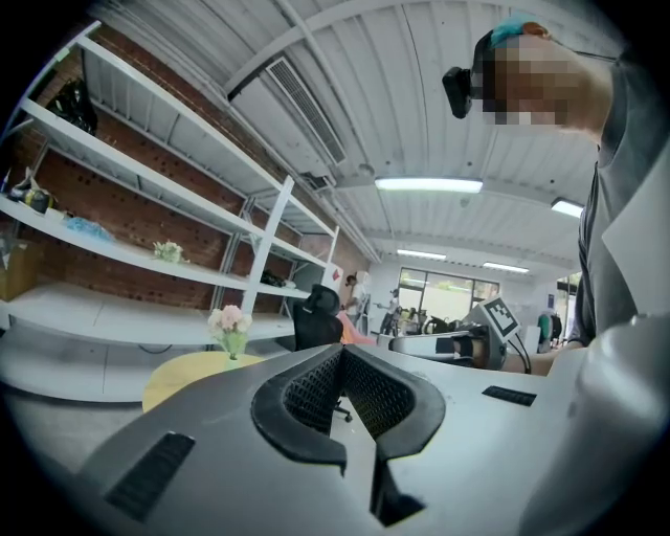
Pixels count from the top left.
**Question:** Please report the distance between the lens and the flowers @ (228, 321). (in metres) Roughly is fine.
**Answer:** 0.4

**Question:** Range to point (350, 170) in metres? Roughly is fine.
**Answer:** 2.1

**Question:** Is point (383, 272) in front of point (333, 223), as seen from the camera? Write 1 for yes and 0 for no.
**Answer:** 0

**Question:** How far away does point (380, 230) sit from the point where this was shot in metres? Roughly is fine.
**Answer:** 3.8

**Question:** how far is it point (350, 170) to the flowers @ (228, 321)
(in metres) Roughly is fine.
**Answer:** 2.4

